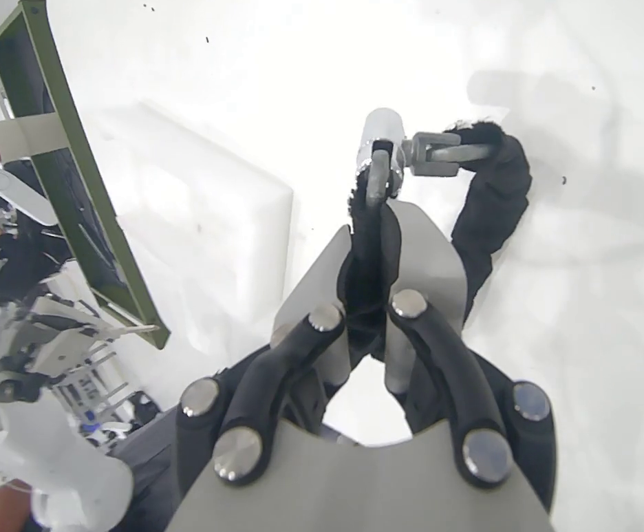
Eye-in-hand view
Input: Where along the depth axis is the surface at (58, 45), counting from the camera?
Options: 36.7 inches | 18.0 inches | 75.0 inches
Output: 18.0 inches
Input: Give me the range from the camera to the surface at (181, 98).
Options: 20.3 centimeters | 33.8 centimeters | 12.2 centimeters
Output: 33.8 centimeters
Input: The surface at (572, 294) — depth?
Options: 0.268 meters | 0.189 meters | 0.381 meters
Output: 0.189 meters
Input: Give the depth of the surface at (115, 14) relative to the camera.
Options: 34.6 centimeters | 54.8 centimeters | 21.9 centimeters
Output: 34.6 centimeters
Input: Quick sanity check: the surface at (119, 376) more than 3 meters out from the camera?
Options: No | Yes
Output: Yes
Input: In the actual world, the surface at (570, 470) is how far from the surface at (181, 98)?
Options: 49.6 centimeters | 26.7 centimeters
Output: 49.6 centimeters
